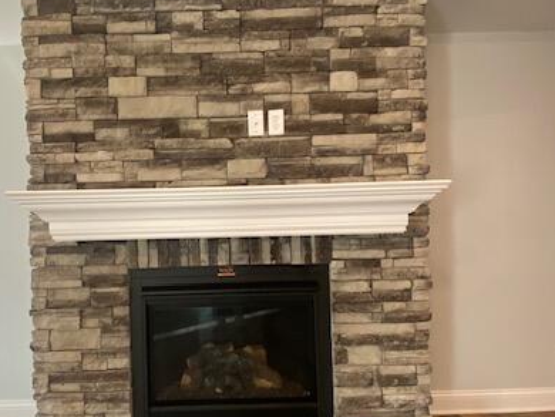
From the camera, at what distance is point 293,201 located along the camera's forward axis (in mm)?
2501

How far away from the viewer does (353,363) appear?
2752 millimetres

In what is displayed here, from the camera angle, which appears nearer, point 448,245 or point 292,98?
point 292,98

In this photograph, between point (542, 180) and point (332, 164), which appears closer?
point (332, 164)

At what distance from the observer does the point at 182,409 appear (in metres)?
2.69

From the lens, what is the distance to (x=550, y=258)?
11.5 ft

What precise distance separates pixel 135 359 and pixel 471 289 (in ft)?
6.46

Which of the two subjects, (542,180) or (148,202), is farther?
(542,180)

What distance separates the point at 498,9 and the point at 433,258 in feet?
4.48

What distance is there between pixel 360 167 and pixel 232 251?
0.72 meters

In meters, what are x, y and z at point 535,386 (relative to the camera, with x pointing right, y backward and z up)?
(1.51, -3.49, -1.05)

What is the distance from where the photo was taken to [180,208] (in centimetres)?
248

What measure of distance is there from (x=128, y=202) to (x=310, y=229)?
0.81 meters

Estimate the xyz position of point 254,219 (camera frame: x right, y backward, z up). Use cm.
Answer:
(-11, -254, -5)

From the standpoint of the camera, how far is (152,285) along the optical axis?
270cm

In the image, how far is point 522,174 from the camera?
3488 millimetres

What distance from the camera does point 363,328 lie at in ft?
9.09

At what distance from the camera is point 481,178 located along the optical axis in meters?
3.44

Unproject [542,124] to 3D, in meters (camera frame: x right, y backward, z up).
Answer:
(1.53, -3.51, 0.48)

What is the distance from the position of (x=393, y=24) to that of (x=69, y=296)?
2002 millimetres

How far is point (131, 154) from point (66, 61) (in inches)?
20.9
